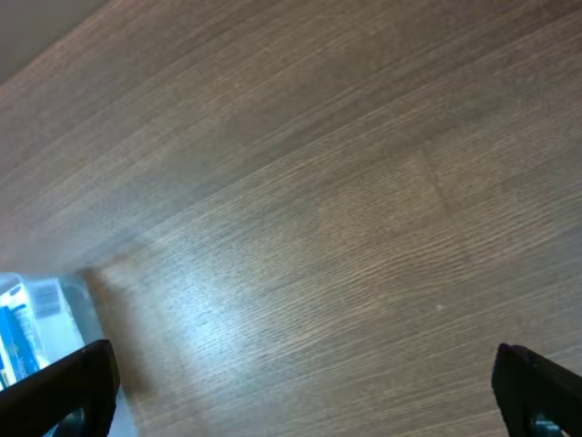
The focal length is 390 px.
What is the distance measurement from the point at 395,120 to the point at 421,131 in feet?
0.07

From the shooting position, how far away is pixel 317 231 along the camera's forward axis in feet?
1.06

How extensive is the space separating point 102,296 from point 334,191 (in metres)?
0.25

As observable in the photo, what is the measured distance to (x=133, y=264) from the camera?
1.242 ft

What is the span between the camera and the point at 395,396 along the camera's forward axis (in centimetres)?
29.5

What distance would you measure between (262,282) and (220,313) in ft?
0.16

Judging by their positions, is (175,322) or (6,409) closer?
(6,409)

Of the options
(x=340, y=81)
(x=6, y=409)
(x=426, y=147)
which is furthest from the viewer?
(x=340, y=81)

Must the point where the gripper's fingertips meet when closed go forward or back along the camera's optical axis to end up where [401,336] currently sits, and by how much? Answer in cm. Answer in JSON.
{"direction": "forward", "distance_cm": 20.1}

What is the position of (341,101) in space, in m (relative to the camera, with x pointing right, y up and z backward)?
(0.042, 0.097, -0.322)

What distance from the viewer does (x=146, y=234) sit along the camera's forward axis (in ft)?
1.23

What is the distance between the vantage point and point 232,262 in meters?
0.35

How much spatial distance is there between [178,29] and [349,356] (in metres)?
0.33

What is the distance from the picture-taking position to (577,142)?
26.4cm

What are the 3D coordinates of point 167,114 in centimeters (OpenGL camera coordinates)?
(-11.5, 9.7, -37.6)

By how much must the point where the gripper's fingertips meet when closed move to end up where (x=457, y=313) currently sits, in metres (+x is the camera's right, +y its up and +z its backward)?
(0.118, -0.036, -0.189)

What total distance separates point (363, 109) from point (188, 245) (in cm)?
19.3

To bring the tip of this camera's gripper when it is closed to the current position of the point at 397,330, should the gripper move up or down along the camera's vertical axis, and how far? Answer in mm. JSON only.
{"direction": "down", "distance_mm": 52}

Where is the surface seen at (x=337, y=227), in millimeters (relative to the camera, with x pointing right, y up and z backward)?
(38, -7, -317)

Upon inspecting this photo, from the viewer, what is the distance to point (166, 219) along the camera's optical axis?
1.213ft

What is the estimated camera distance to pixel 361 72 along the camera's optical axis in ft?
1.04

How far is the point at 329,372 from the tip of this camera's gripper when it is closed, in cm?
23.7

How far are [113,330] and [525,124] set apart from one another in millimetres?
396

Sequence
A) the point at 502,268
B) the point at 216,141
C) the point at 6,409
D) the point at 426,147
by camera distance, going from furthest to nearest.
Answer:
the point at 216,141 > the point at 426,147 > the point at 502,268 > the point at 6,409

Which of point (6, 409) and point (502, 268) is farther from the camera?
point (502, 268)

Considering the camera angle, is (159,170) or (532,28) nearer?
(532,28)

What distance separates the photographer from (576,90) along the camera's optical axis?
0.873 feet
